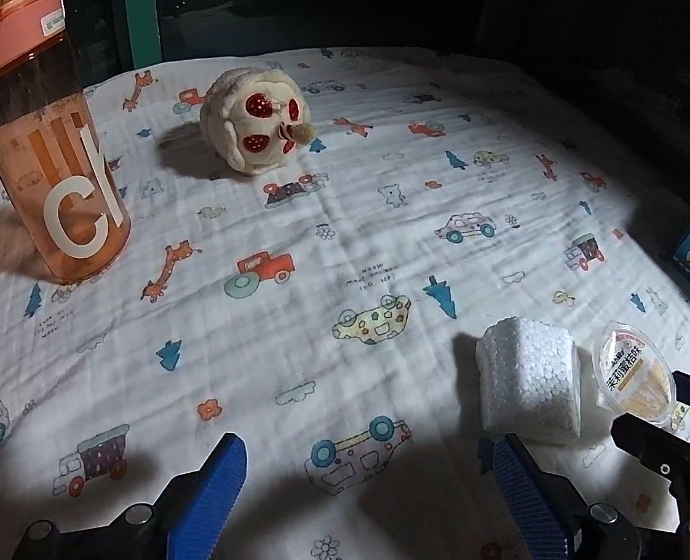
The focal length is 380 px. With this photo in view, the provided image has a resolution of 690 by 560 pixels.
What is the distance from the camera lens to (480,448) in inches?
6.62

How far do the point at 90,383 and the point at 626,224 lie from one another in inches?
18.65

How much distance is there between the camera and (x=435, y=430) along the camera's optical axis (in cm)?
17.4

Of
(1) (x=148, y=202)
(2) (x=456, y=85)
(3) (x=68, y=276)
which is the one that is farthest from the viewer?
(2) (x=456, y=85)

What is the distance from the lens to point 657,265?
0.913ft

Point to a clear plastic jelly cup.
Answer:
[635,376]

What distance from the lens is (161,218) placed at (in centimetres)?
26.3

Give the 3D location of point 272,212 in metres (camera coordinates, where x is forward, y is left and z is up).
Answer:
(0.270, 0.052, 0.050)

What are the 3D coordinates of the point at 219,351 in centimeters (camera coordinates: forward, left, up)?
(19.6, 6.9, -3.7)

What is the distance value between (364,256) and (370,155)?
0.128m

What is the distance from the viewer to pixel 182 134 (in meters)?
0.348

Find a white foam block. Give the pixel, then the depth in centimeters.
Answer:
(531, 379), 16.9 centimeters

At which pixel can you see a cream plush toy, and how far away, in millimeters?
(257, 118), 253 millimeters

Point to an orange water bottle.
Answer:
(42,149)

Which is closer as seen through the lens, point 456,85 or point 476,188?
point 476,188

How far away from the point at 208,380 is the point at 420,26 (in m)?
0.626

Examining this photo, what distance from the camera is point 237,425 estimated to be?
170mm

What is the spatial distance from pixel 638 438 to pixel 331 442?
150mm

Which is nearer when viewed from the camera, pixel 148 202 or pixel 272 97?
pixel 272 97

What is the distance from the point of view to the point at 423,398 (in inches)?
7.29

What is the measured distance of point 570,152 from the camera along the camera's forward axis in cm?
39.7
